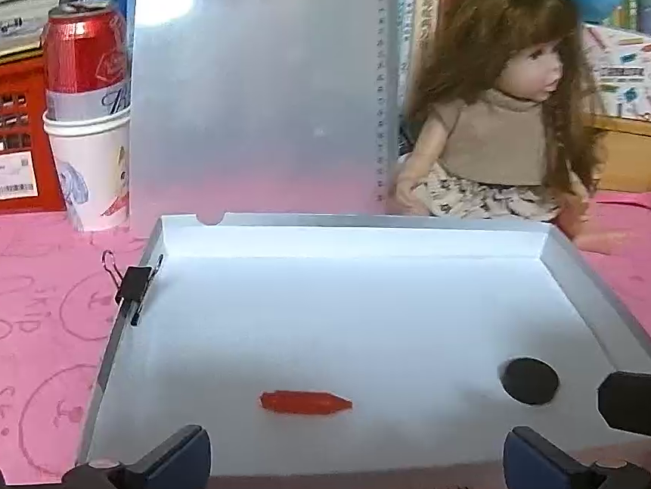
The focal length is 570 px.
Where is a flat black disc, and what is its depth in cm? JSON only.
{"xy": [527, 381], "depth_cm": 30.8}
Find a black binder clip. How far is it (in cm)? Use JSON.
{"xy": [134, 291], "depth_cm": 30.3}
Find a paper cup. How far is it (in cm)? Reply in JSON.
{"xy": [89, 175], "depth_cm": 39.9}
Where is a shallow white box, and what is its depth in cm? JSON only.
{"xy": [590, 282], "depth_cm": 36.9}
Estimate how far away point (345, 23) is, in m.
0.44
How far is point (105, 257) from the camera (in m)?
0.39
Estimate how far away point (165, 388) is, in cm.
28.1
